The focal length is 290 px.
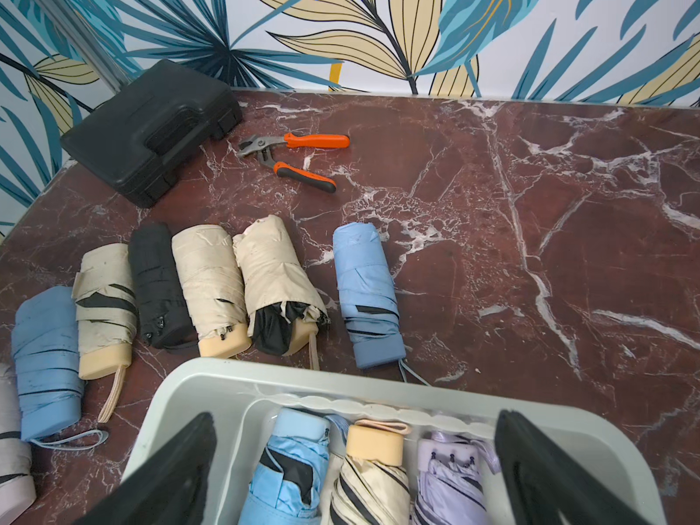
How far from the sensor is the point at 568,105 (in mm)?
454

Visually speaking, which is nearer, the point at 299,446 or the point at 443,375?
the point at 299,446

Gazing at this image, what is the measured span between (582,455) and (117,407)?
0.448 metres

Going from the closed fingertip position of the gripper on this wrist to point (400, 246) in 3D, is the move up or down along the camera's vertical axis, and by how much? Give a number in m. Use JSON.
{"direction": "up", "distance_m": 0.069}

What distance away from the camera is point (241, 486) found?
0.273 m

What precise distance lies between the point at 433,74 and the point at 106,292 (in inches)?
22.79

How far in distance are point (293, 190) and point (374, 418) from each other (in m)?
0.321

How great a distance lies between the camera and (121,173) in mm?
430

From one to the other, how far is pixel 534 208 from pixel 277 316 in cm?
35.2

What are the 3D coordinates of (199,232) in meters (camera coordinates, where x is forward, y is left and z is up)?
(0.383, 0.193, 0.036)

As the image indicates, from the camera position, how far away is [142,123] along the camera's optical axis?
18.52 inches

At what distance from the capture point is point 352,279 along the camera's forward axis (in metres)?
0.335

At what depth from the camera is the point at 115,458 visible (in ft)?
1.075

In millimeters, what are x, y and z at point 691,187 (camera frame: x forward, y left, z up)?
(368, -441, 90)

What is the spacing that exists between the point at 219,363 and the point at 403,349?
184 millimetres

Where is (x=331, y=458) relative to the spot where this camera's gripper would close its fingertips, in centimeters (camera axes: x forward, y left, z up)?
(18.4, 2.0, -12.2)

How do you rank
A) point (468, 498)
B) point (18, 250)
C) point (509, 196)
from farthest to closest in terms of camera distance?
point (18, 250) → point (509, 196) → point (468, 498)

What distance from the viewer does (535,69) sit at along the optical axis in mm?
460

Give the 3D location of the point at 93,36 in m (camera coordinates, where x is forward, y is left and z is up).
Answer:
(0.610, 0.525, 0.433)

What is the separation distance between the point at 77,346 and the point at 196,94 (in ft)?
1.248

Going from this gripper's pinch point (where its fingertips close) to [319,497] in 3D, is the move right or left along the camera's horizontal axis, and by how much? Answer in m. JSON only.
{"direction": "left", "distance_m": 0.030}

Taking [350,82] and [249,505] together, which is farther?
[350,82]

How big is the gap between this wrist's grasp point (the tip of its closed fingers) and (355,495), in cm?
20.1

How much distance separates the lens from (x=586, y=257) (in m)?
0.348

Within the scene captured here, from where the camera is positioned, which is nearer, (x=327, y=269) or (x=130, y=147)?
(x=327, y=269)

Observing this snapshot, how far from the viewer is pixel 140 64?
25.23 inches

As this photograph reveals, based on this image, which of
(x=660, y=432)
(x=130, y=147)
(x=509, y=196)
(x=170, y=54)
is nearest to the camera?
(x=660, y=432)
